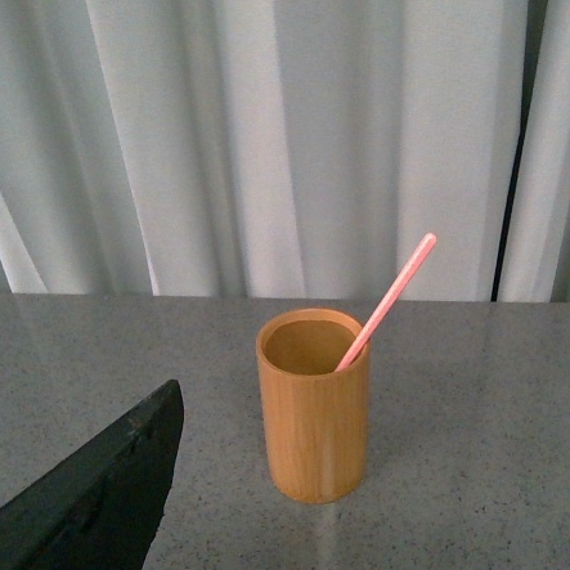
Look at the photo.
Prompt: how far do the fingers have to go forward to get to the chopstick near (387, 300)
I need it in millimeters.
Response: 208

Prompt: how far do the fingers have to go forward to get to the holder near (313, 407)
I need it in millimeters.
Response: 173

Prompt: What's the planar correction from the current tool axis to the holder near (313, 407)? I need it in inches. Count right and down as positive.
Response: (-1.1, 6.7)

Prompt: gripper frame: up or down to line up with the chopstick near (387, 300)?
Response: down

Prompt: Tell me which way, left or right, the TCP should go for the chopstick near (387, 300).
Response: right

